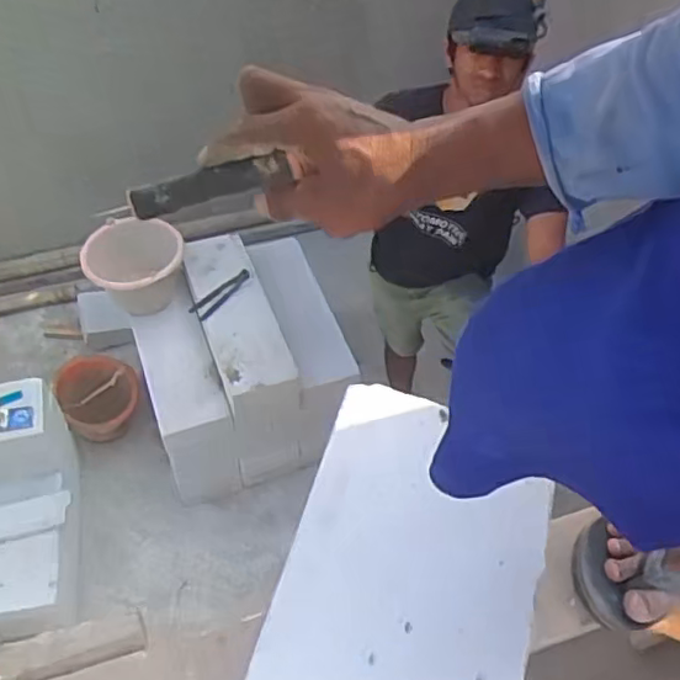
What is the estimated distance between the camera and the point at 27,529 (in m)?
1.752

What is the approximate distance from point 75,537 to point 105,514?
0.094 m

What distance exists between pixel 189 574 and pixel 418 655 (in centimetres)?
156.2

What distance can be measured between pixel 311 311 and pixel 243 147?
1422mm

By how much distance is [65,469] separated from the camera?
1.835 m

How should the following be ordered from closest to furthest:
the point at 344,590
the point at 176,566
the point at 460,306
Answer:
1. the point at 344,590
2. the point at 460,306
3. the point at 176,566

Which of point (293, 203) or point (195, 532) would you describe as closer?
point (293, 203)

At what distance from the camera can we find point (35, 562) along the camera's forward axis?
1.746 metres

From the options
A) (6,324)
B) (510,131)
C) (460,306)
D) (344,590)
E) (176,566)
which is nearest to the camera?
(510,131)

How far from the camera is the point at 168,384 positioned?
5.725 feet

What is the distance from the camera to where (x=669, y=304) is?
1.154 ft

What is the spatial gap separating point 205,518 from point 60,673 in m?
1.491

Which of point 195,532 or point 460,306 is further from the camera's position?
point 195,532

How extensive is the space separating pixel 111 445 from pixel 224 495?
35.5cm

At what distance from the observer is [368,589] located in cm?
52.9

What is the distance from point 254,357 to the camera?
5.720 feet

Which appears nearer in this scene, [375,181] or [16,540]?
[375,181]

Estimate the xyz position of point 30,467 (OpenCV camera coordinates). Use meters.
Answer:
(-0.780, 0.321, 1.794)

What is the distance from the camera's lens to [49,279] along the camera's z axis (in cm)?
222.3

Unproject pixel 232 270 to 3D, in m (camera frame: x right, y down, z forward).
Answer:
(-0.273, -0.176, 1.802)

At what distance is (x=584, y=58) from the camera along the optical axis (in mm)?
368

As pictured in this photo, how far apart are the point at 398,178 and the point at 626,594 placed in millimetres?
449

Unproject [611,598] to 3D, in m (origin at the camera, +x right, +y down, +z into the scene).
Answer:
(0.239, 0.227, 0.627)
